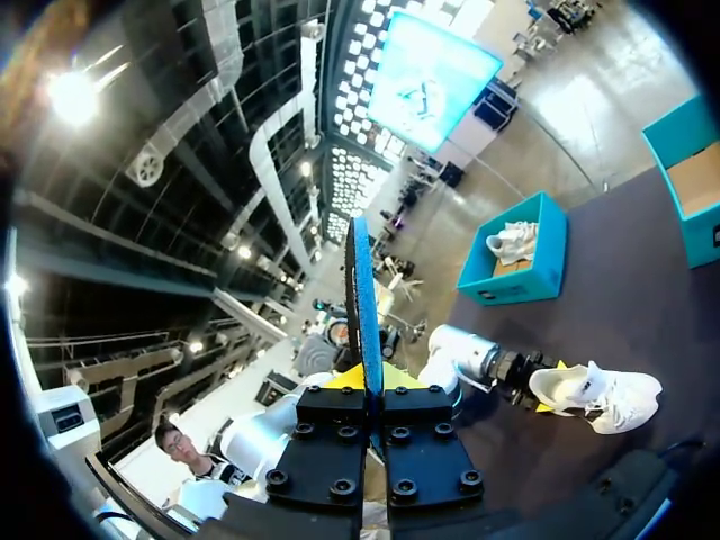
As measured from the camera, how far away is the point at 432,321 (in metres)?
3.026

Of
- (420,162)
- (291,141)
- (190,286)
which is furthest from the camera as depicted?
(420,162)

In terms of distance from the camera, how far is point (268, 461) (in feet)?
0.895

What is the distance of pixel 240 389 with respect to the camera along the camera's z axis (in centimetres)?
398.1

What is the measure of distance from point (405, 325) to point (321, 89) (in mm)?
6579

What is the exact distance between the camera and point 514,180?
268.6cm

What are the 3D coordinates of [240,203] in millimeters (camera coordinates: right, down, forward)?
(-3642, -1981, 5409)

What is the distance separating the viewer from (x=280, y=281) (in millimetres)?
7556

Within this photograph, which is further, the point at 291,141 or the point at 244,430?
the point at 291,141

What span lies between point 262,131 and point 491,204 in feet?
16.780

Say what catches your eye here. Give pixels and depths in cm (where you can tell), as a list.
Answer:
- teal shoebox (529, 282): 53.7 cm
- pale shoe (512, 239): 68.9 cm
- dark table (630, 282)
- white shoe (596, 394)
- insole (362, 297)

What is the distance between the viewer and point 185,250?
4360 millimetres

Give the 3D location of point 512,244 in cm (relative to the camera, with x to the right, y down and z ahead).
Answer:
(46.0, -10.8, 69.9)

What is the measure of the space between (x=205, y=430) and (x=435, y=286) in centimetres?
435.8

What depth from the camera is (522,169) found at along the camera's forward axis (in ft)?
8.469

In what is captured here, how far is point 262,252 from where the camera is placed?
23.879 feet

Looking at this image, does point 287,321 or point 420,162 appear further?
point 287,321

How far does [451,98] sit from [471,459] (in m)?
1.722
